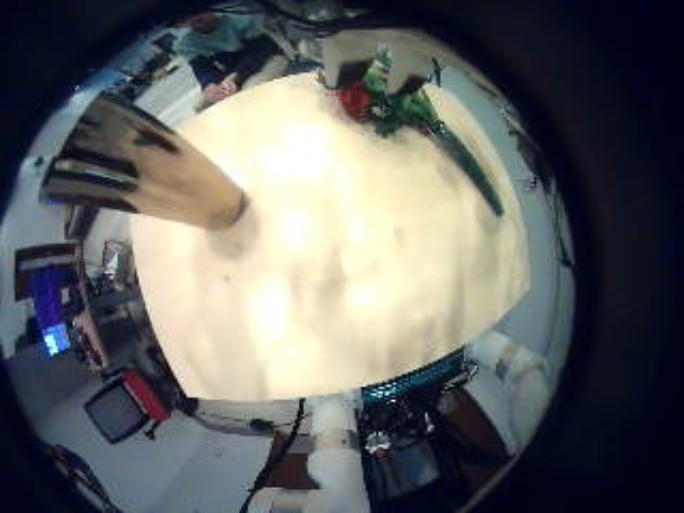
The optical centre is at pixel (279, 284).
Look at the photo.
(1) Are the camera and the spot at 276,291 separated by more than 0.57 m? Return a boolean.
Solution: False
(2) Work out how far the spot at 353,407 is from the camera's viewpoint. Report lengths in m. Round it. Digits only.
Solution: 0.29
(3) Could you estimate how far the spot at 375,372 is from the camera? Report lengths in m. Round it. Digits only.
Solution: 0.26
(4) Can you measure the spot at 387,189 to the spot at 242,417? Report lengths in m. Round it. Digits only.
Solution: 1.79
(5) From the camera's viewpoint, is the spot at 242,417 closer in than the spot at 229,385? Return a boolean.
Solution: False
(6) Say the depth of the spot at 422,300. Report lengths in m. Round it. Digits only.
Solution: 0.23
(7) Depth to the spot at 387,189, please. Report lengths in m. Round it. Digits only.
Solution: 0.22
(8) What's the distance between the spot at 375,372 and the spot at 422,300? Report lengths in m. Round it. Digits only.
Solution: 0.17
